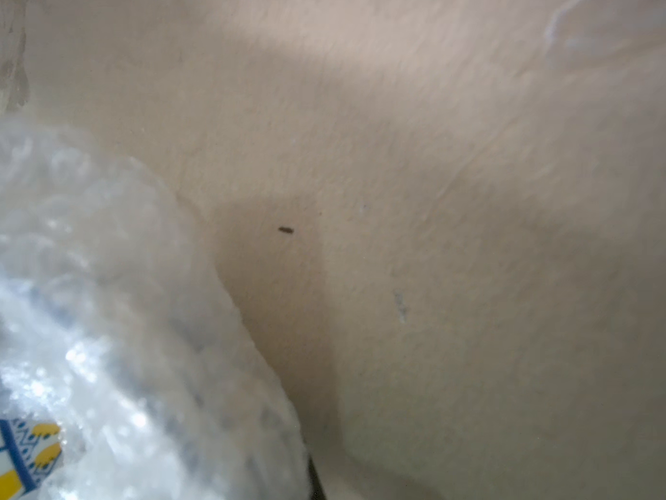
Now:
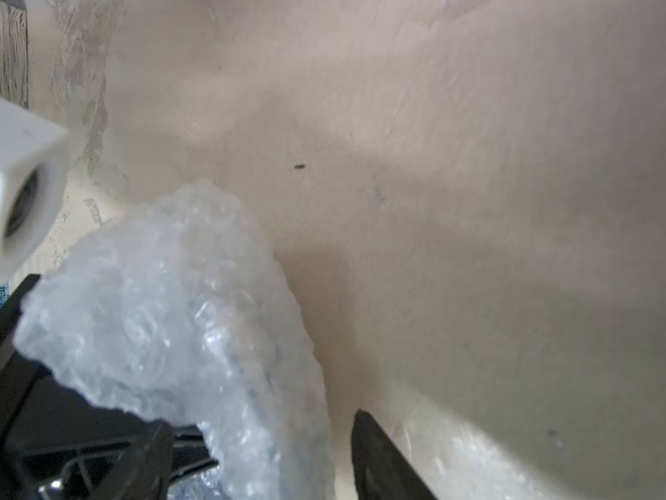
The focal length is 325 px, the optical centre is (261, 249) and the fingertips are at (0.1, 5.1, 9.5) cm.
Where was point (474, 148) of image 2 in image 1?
[559, 282]
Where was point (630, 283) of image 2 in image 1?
out of view
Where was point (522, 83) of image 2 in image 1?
[664, 206]
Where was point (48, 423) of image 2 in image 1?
out of view
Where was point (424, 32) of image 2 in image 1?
[506, 82]
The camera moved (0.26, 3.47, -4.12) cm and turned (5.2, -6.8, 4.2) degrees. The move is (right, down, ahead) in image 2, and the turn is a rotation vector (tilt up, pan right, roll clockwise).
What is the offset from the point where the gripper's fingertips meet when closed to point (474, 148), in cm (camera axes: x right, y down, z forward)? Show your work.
Same point in image 1: (559, 282)
Lens distortion: small
With the camera's turn undone = (559, 282) rotated by (-5.2, 6.8, -4.2) degrees = (646, 292)
Shift in x = 646 - 474 = 172 px
Pixels from centre = 646 - 261 = 385 px
Depth = (focal length · move right - pixels from centre · move ahead) / shift = (325 · 0.26 - 385 · (-4.12)) / 172 = (84.5 - (-1586.2)) / 172 = 1670.7 / 172 = 9.7 cm
Right of the camera ≈ 6.4 cm
Down from the camera ≈ -2.8 cm
Offset = (right, down, depth) - fingertips = (6.4, -2.8, 9.7) - (0.1, 5.1, 9.5) = (6.3, -7.9, 0.2) cm
Between the fingers? no
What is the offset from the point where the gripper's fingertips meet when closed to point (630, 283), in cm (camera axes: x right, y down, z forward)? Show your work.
Same point in image 1: out of view, so can't triangulate
Depth ≈ 7.8 cm
Right of the camera = (x - centre x) · depth / focal length = (630 - 261) · 7.8 / 325 = 8.9 cm
Down from the camera = (y - centre y) · depth / focal length = (283 - 249) · 7.8 / 325 = 0.8 cm
Offset = (right, down, depth) - fingertips = (8.9, 0.8, 7.8) - (0.1, 5.1, 9.5) = (8.8, -4.3, -1.7) cm
Between the fingers? no
